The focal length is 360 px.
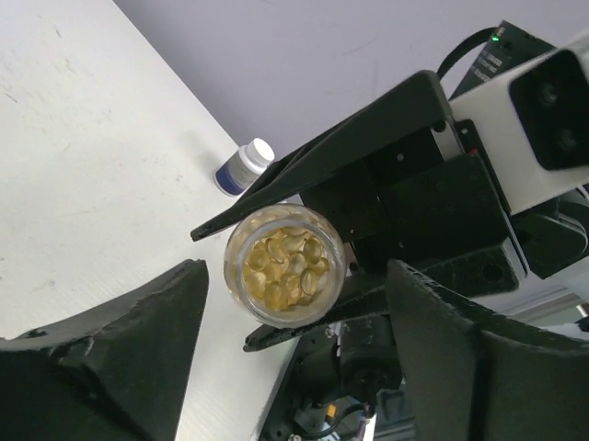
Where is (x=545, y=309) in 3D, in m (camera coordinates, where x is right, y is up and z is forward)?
(0.439, -0.149, 0.626)

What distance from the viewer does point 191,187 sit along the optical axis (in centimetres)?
49.0

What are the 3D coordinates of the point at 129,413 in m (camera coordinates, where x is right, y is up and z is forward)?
(-0.038, -0.044, 0.082)

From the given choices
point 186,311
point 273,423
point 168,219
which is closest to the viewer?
point 186,311

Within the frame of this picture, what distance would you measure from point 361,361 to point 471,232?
0.238m

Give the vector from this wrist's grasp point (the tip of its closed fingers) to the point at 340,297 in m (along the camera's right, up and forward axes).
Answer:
(0.021, -0.015, 0.016)

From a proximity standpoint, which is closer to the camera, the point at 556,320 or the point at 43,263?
the point at 43,263

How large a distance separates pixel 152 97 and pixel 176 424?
1.686ft

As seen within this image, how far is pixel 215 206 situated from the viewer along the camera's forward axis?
1.652ft

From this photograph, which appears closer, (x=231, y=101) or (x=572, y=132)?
(x=572, y=132)

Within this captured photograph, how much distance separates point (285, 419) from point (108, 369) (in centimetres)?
37.4

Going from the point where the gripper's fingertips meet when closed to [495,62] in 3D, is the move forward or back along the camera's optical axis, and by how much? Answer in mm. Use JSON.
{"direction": "forward", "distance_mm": 48}

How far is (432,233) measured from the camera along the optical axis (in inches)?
6.82

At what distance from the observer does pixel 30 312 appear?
10.95 inches

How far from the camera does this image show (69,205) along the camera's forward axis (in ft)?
1.140

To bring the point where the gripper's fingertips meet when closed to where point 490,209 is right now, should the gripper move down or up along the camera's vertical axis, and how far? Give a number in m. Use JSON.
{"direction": "up", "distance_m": 0.024}

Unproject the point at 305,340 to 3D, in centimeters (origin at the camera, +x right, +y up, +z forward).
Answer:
(1.4, -15.7, 48.7)

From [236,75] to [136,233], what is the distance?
0.367m

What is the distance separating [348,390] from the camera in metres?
0.373

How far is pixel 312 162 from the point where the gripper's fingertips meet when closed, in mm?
48

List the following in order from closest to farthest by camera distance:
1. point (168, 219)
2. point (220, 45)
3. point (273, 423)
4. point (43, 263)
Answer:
point (43, 263) < point (273, 423) < point (168, 219) < point (220, 45)

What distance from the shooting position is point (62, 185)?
35.3 centimetres

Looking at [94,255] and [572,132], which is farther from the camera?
[94,255]

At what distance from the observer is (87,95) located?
0.439m

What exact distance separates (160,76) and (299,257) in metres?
0.537

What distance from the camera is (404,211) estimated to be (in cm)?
17.8

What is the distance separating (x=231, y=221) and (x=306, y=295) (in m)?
0.046
